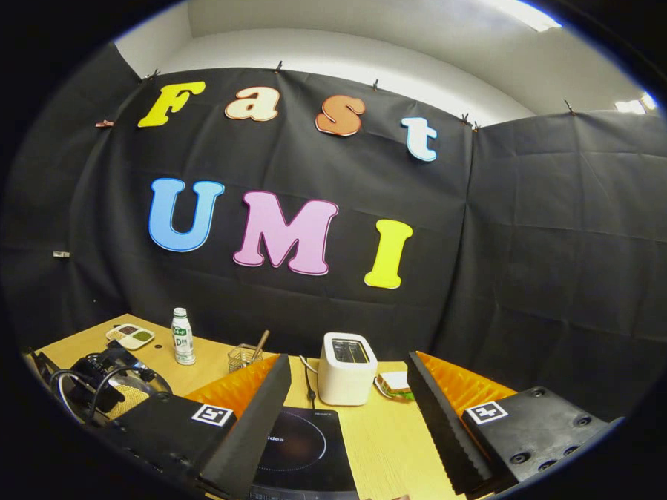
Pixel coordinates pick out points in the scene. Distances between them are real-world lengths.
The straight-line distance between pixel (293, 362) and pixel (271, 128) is 1.05m.
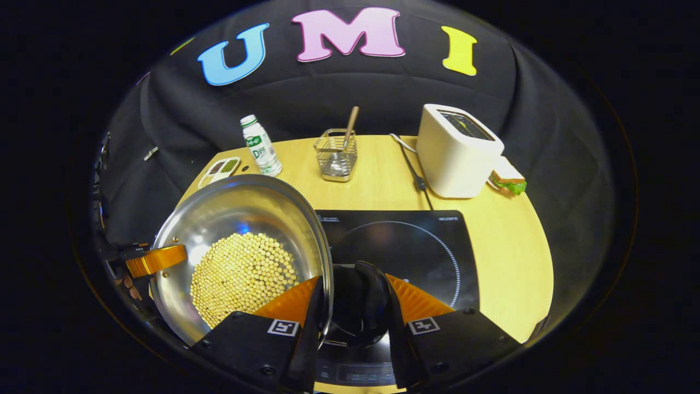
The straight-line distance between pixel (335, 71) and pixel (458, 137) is 0.50m.
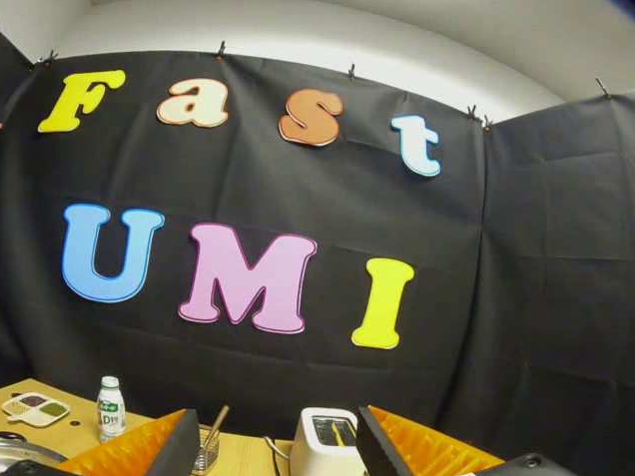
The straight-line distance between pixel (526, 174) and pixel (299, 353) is 1.08m.
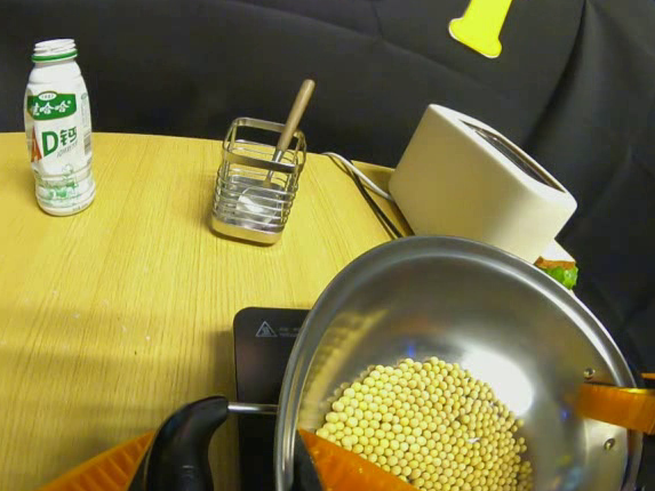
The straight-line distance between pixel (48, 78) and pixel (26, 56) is 0.34m.
